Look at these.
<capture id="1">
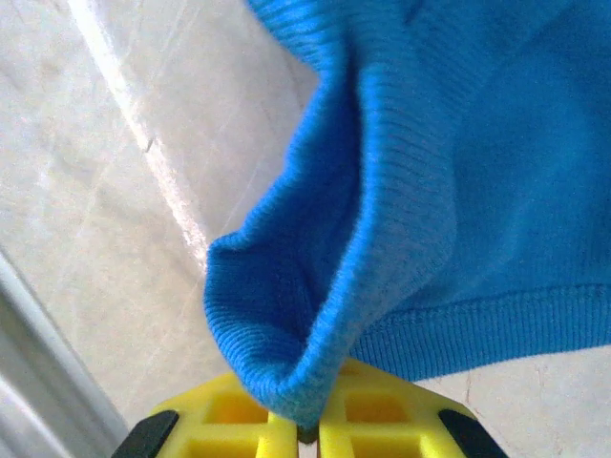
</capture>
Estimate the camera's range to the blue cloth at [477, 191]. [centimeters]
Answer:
9.7
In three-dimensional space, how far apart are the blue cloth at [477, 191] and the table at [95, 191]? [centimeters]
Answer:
10.0
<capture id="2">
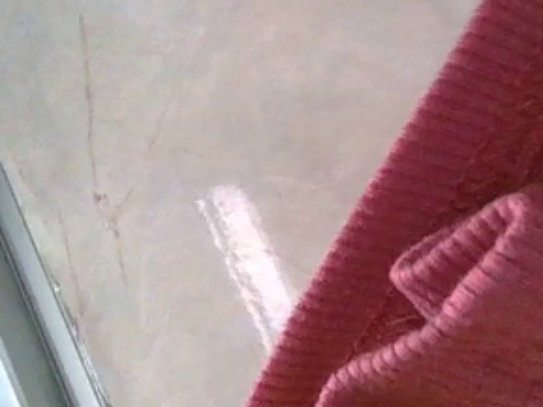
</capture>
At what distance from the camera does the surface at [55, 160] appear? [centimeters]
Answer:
21.7
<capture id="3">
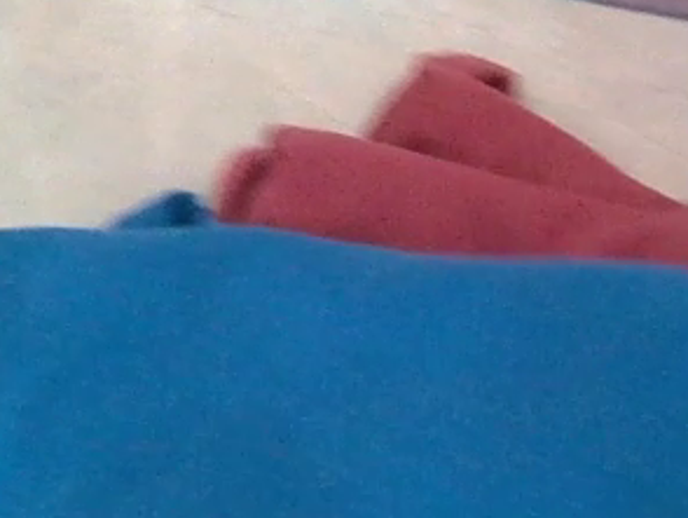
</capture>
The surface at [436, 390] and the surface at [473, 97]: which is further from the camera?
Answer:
surface at [473, 97]
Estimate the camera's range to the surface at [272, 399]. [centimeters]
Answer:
23.1
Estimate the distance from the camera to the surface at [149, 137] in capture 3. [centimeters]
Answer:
35.3
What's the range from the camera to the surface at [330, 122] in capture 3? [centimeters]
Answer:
34.7
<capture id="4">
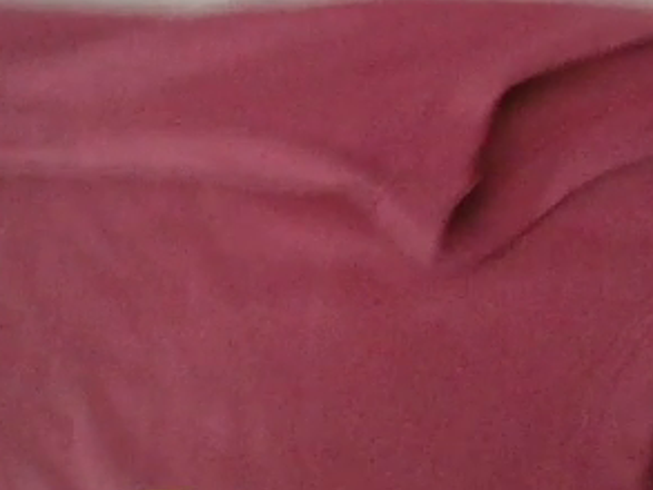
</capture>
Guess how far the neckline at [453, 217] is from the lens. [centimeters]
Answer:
23.4
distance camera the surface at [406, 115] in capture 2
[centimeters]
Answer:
17.6
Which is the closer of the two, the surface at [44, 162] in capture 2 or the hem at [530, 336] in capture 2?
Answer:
hem at [530, 336] in capture 2
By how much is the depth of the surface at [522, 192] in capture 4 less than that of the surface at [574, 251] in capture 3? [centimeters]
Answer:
3.4
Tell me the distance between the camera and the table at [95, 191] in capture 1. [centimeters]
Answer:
9.9
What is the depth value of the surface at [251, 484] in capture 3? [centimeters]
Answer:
22.0
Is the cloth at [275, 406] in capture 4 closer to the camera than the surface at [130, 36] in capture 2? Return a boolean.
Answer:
false
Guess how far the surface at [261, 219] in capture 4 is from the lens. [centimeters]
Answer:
27.0
